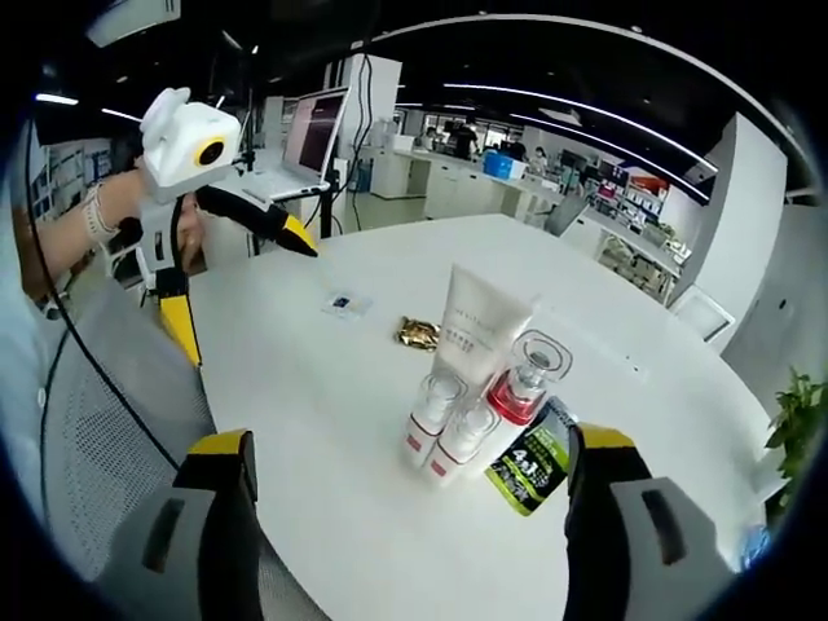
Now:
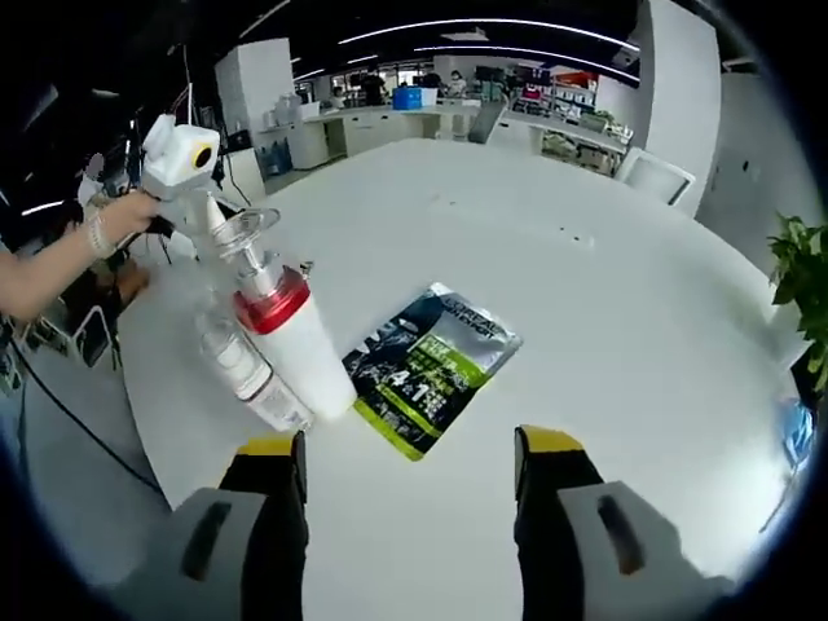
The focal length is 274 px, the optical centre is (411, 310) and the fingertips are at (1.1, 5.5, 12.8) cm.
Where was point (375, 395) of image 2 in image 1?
[501, 463]
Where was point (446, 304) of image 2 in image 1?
[552, 404]
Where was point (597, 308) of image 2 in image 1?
[639, 429]
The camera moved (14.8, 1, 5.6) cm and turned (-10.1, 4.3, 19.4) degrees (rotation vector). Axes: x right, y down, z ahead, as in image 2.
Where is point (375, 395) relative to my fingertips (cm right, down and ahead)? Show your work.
Match in image 1: (501, 463)
Lens distortion: too large to triangulate
Depth by eye ≈ 21.9 cm
Right of the camera ≈ -2.9 cm
Down from the camera ≈ 7.1 cm
Offset = (right, down, depth) - fingertips = (-2.9, 7.1, 21.9) - (1.1, 5.5, 12.8) = (-4.0, 1.6, 9.1) cm
Between the fingers? no
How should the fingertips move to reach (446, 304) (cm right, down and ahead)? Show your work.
Match in image 1: (552, 404)
Lens distortion: too large to triangulate
Depth by eye ≈ 28.4 cm
Right of the camera = (x - centre x) × depth / focal length = (446 - 411) × 28.4 / 274 = 3.6 cm
Down from the camera = (y - centre y) × depth / focal length = (304 - 310) × 28.4 / 274 = -0.6 cm
Offset = (right, down, depth) - fingertips = (3.6, -0.6, 28.4) - (1.1, 5.5, 12.8) = (2.5, -6.1, 15.6) cm
Between the fingers? no
